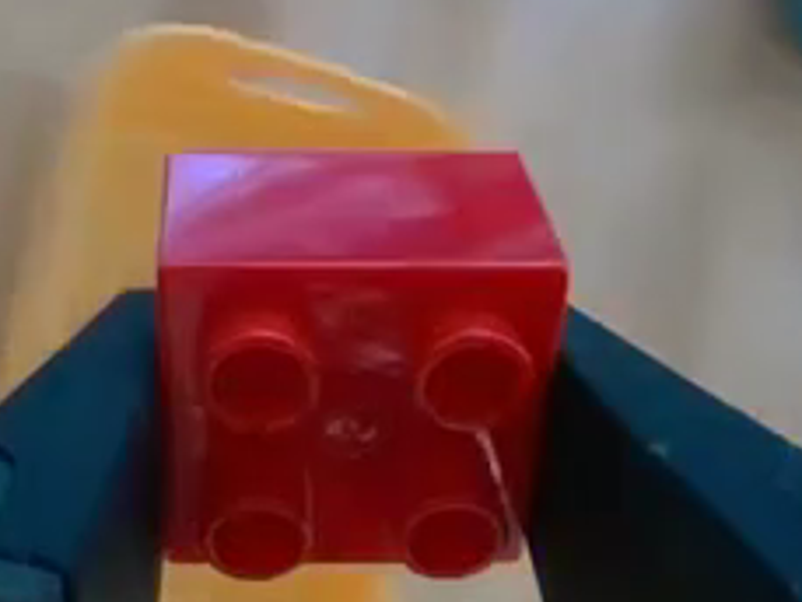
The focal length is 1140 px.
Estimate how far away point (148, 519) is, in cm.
8.1
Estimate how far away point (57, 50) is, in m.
0.411
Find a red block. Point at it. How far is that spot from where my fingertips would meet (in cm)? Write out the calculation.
Where the fingertips would meet: pixel (354, 352), depth ≈ 11.0 cm
Red block: pixel (358, 264), depth ≈ 8.7 cm
Ahead = object depth − fingertip depth = 8.7 − 11.0 = -2.3 cm
Right of the fingertips ≈ -0.2 cm
Down from the fingertips ≈ -1.1 cm
Distance = √(ahead² + right² + down²) = √((-2.3)² + (-0.2)² + (-1.1)²) = 2.6 cm
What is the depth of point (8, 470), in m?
0.069
